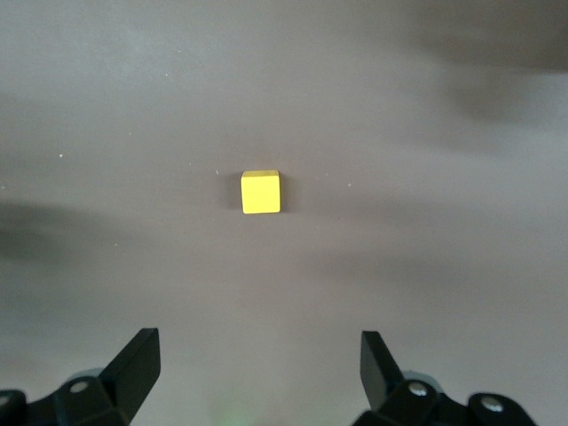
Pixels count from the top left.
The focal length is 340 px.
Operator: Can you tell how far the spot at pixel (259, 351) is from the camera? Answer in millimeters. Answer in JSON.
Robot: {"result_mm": 580}
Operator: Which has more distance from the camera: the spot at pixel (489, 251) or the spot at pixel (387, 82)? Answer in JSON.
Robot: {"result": "spot at pixel (489, 251)"}
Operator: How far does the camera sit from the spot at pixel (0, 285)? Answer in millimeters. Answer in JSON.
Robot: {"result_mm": 539}
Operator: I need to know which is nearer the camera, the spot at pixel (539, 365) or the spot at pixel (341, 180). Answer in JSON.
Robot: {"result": "spot at pixel (341, 180)"}
